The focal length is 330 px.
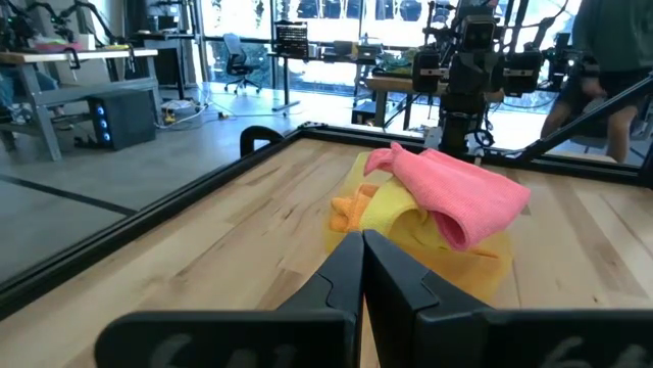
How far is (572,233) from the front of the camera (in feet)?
1.488

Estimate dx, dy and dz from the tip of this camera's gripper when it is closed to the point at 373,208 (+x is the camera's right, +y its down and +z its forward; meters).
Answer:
(0.031, 0.000, 0.197)

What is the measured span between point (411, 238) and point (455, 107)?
453 millimetres

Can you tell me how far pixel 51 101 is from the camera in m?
2.721

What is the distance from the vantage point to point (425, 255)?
31.6 centimetres

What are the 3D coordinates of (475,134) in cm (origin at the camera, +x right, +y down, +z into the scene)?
(32.5, -11.8, 73.2)

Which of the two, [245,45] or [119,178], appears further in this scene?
[245,45]

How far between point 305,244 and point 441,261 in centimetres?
16.9

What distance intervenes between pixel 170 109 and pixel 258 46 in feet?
5.335

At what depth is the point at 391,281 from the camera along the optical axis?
0.235ft

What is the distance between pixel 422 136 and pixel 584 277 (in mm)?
514

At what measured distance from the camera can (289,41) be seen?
170.54 inches

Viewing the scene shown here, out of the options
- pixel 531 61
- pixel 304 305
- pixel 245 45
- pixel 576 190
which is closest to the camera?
pixel 304 305

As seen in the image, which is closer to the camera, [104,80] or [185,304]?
[185,304]

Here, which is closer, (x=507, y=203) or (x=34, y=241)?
(x=507, y=203)

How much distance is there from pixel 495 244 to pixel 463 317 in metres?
0.310

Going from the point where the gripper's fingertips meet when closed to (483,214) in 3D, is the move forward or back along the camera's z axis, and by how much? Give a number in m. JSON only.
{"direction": "forward", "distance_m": 0.172}

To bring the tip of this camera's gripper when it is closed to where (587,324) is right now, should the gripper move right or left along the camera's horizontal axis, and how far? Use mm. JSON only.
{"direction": "right", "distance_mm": 17}

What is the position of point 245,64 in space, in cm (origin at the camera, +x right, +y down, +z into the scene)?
(-125.0, -181.4, 488.5)

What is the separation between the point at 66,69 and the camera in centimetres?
309.2

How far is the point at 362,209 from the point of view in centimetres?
32.2

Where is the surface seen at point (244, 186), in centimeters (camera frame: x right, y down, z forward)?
(-14.5, -0.2, 56.3)

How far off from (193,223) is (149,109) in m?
3.480

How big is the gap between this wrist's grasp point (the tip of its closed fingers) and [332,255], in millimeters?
27

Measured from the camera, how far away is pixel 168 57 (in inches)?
167.80

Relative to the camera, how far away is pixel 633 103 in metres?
0.604

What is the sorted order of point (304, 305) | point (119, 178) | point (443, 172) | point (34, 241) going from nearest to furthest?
point (304, 305), point (443, 172), point (34, 241), point (119, 178)
